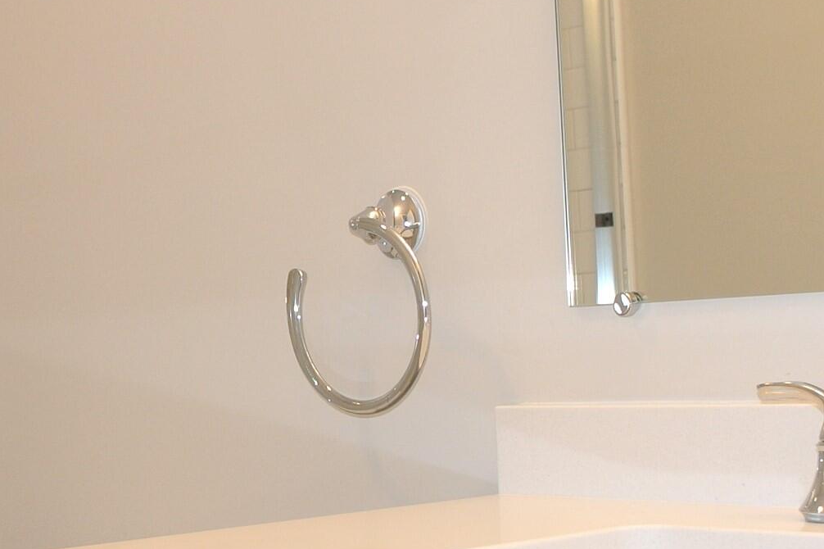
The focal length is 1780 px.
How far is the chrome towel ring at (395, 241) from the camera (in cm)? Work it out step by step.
Edges: (359, 213), (375, 415)
True span ≈ 18.8 cm
Span in pixels = √((375 - 359)² + (415 - 213)²) = 203 px
Depth = focal length × true span / span in pixels = 1780 × 18.8 / 203 = 164.8 cm
